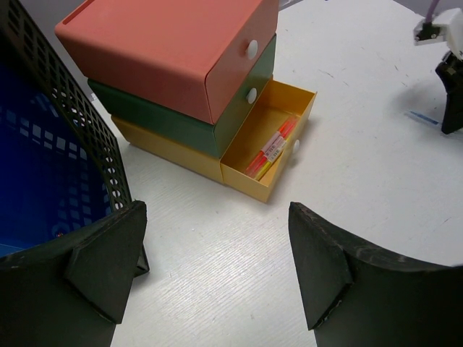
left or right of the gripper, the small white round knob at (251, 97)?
Right.
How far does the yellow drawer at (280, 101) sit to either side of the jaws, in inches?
Right: 3.8 in.
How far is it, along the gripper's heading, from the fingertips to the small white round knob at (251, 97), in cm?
24.5 cm.
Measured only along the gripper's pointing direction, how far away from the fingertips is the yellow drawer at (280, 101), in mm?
334 mm.
